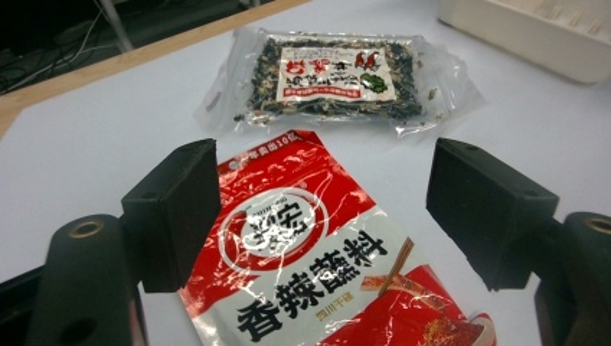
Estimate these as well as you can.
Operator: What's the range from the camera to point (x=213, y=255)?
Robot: Roughly 0.220 m.
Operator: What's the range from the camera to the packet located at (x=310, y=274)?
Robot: Roughly 0.211 m.
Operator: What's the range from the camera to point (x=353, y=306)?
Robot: Roughly 0.191 m.
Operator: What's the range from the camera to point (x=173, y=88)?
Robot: Roughly 0.346 m.
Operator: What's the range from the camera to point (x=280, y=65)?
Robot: Roughly 0.345 m.
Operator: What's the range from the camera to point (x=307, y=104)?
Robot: Roughly 0.301 m.
